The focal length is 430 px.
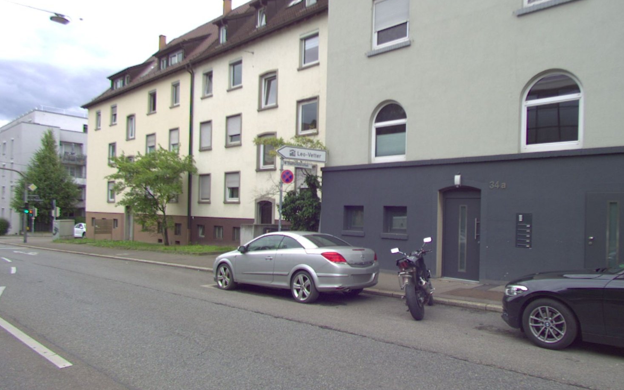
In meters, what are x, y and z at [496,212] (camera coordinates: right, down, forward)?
(4.33, 0.40, 9.73)

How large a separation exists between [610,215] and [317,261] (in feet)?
19.3

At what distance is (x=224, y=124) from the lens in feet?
76.9

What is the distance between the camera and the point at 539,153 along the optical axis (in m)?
9.01

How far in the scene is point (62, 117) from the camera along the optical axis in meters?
57.8

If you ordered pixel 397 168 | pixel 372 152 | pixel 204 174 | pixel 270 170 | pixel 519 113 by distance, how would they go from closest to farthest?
pixel 519 113, pixel 397 168, pixel 372 152, pixel 270 170, pixel 204 174

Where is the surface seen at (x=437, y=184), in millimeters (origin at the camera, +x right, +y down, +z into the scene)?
(3245, -265, 10806)

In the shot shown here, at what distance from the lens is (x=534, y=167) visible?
917 cm

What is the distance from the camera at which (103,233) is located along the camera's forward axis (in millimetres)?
31404

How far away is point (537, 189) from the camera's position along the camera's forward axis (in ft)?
29.8

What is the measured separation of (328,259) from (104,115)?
33.4 meters

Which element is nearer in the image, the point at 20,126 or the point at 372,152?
the point at 372,152

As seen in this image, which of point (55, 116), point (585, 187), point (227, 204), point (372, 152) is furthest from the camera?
point (55, 116)

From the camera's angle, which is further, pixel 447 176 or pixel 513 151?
pixel 447 176

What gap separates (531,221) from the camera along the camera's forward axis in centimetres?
912

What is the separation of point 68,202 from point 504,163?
52534 mm

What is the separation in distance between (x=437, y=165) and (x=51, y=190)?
167 feet

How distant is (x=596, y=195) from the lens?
825 cm

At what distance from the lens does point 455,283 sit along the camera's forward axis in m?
10.3

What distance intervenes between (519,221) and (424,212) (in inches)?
95.9

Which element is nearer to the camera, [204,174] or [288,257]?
[288,257]

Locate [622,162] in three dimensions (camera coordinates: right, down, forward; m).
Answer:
(6.05, -0.63, 7.94)

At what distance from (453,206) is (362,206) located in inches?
111
